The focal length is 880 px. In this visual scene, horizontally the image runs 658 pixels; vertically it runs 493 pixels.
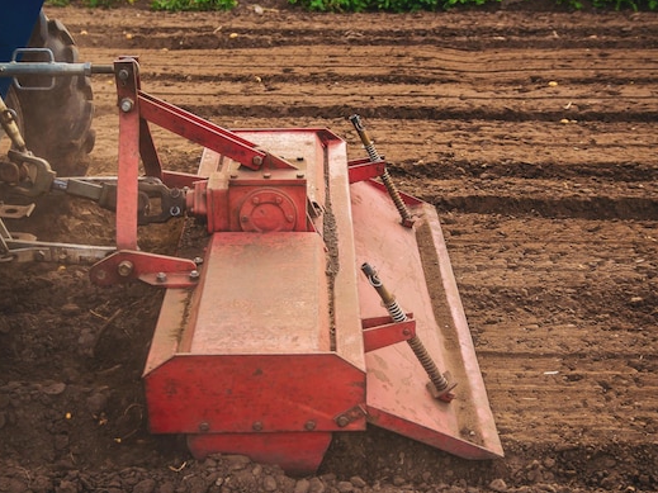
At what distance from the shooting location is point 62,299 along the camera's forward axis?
3933 millimetres

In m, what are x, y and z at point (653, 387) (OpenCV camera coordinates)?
(1.34, 0.58, 3.63)

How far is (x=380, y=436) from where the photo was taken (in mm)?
3147

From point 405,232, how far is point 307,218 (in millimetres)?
1110

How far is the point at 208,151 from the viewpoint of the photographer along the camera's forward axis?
3991 mm

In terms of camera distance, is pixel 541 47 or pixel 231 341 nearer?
pixel 231 341

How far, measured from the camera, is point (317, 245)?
10.6 feet

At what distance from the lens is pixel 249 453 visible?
9.70ft

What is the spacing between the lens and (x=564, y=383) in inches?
144

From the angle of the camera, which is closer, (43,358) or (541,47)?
(43,358)

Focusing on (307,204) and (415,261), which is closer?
(307,204)

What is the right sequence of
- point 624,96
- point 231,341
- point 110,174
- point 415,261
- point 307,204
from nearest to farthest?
point 231,341 < point 307,204 < point 415,261 < point 110,174 < point 624,96

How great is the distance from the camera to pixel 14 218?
3.99m

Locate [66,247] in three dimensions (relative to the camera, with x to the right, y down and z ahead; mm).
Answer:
(-1012, 5, 3372)

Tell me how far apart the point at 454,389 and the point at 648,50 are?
491 centimetres

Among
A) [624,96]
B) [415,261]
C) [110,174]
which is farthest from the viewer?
[624,96]

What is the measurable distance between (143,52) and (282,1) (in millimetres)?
1683

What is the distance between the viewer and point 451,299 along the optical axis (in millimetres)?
3962

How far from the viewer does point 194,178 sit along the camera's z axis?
3.84 metres

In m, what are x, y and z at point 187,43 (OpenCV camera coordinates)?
(-1.20, -1.71, 7.40)

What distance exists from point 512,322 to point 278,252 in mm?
1374

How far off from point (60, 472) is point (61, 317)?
3.22 ft

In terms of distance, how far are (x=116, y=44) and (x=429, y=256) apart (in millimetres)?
4266
